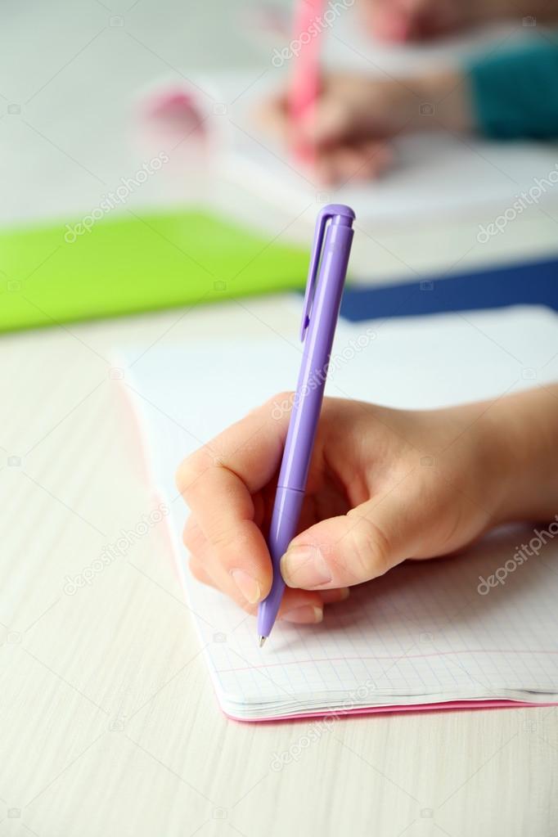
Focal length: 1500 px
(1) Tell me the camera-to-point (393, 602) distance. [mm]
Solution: About 484 millimeters
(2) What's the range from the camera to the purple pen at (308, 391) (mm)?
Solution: About 448 millimeters
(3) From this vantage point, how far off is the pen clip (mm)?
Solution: About 452 millimeters
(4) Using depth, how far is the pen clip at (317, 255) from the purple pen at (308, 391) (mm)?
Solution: About 41 millimeters
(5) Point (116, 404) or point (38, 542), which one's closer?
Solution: Point (38, 542)
